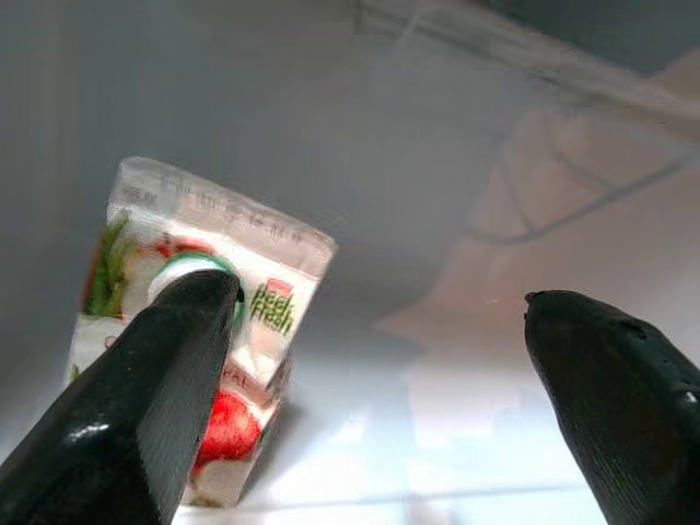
<question>Pick the nearer of point (159, 368) and the pouch at (271, 323).</question>
<answer>Point (159, 368).</answer>
<question>Camera-to-point (268, 398) range (centimeters)?</question>
<answer>13.5 cm.</answer>
<question>Quick one: depth of point (181, 182) (centimeters)?</question>
<answer>11.5 cm.</answer>
<question>Distance of point (195, 442) from camera < 5.3 cm? True or false?</question>
<answer>False.</answer>
<question>How far is the pouch at (271, 323) located from point (193, 428) (centimeters)?</question>
<answer>4.9 cm.</answer>
